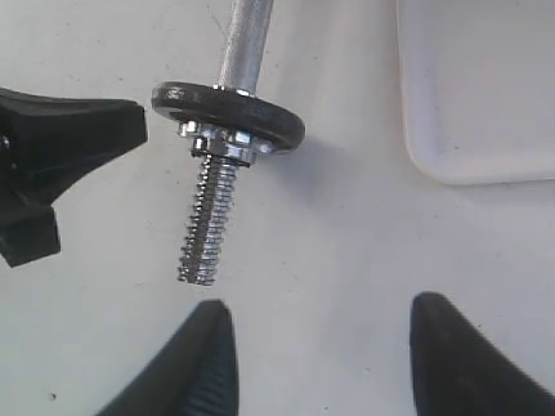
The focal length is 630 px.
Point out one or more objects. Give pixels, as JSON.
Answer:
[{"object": "black plate", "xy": [228, 115]}]

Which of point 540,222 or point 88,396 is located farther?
point 88,396

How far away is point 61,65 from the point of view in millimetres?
478

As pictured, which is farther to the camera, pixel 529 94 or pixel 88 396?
pixel 88 396

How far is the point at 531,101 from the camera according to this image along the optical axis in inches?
13.97

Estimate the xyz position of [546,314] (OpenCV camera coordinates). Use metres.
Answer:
(0.149, 0.059, 0.345)

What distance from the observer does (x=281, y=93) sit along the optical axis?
1.368 ft

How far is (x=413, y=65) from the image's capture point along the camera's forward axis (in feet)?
1.250

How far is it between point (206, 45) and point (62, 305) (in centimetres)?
20.4

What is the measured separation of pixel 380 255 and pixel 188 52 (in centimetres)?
19.5

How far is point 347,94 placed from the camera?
40.2 centimetres

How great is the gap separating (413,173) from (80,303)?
9.48 inches

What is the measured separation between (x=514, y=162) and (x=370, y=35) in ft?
0.403

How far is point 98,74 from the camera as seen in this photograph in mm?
466

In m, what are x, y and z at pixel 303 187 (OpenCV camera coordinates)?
(0.016, -0.013, 0.402)

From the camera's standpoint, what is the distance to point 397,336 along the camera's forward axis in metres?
0.369

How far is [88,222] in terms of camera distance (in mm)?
450
